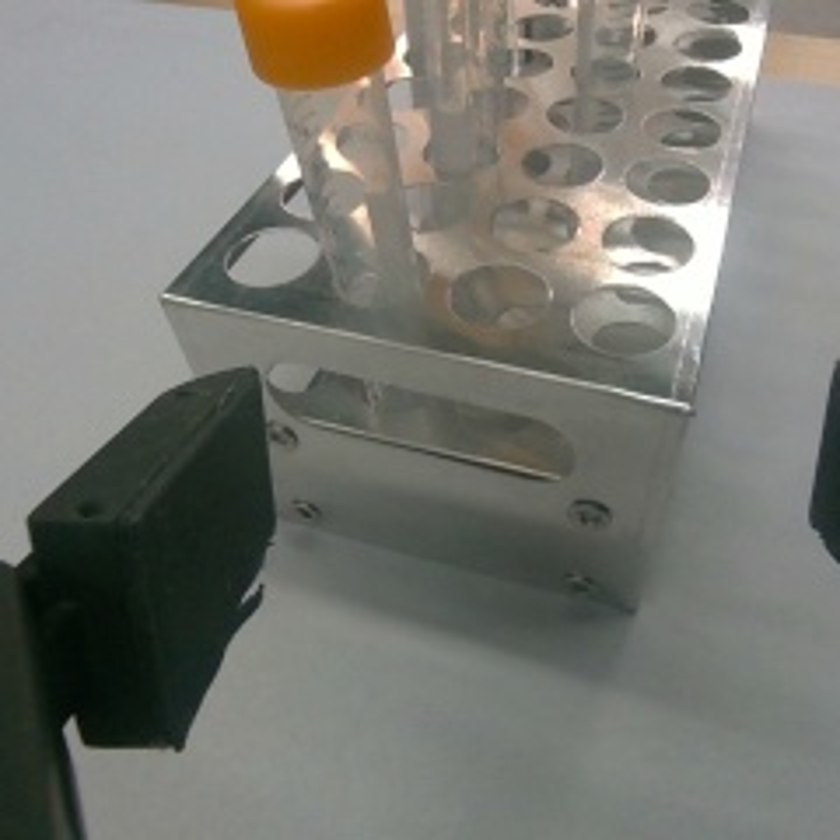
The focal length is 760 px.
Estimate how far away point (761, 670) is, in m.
0.168
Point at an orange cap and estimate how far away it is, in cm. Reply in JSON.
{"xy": [313, 40], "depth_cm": 10.2}
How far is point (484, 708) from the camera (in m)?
0.164
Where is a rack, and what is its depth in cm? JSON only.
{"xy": [484, 334], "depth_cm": 13.5}
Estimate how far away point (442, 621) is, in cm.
17.7
